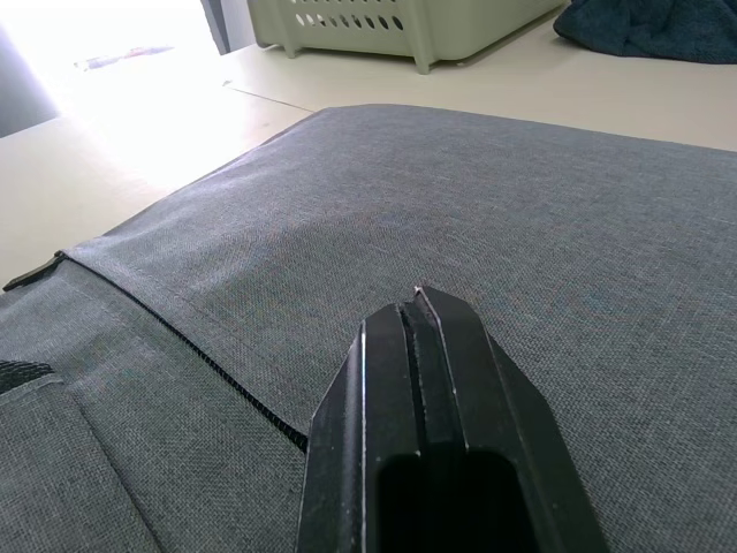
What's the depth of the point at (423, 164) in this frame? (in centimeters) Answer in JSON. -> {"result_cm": 17.6}
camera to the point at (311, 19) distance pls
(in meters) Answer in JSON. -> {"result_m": 0.494}
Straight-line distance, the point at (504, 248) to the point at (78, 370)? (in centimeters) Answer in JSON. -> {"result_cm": 12.1}
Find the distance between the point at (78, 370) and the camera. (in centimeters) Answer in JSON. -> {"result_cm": 12.2}
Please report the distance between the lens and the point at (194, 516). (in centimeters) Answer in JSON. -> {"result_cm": 8.2}
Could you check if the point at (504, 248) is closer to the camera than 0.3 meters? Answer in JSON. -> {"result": true}
